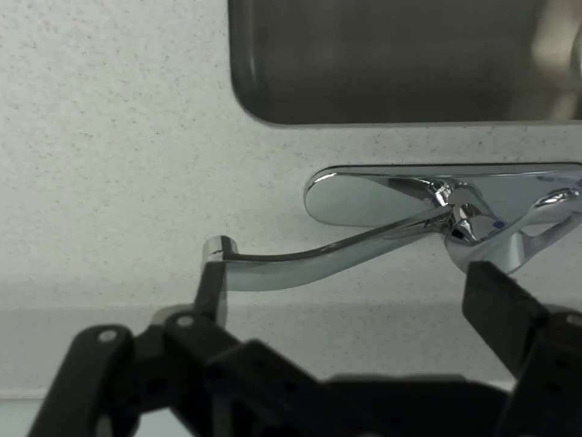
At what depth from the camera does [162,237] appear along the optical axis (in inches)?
16.61

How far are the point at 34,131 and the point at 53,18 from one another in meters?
0.094

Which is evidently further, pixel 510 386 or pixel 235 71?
pixel 510 386

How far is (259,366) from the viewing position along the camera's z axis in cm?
9.1

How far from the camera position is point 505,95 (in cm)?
51.2

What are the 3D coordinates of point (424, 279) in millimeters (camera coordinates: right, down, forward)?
(139, 64, 479)

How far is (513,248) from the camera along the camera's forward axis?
311 mm

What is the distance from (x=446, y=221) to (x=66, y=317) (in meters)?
0.389

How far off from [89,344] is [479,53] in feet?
1.676

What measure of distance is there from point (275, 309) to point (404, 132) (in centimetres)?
22.7

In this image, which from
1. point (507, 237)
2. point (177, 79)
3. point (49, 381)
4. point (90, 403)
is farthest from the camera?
point (49, 381)

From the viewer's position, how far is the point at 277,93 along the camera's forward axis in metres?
0.487

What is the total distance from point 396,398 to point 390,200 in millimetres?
322

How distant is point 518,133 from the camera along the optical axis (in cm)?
38.3

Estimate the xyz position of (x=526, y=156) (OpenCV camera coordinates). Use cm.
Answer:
(20.0, -5.3, 39.8)

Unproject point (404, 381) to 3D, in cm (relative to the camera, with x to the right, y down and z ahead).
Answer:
(2.4, 3.5, 9.8)

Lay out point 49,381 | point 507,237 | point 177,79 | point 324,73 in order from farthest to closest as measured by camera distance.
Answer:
1. point 324,73
2. point 49,381
3. point 177,79
4. point 507,237

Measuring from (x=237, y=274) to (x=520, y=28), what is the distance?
16.66 inches

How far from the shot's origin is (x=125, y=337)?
10.5cm

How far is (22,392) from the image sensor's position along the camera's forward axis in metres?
0.388

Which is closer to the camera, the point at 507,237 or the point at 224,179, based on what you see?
the point at 507,237

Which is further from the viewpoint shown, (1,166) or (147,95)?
(1,166)

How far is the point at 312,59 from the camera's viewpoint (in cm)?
48.1
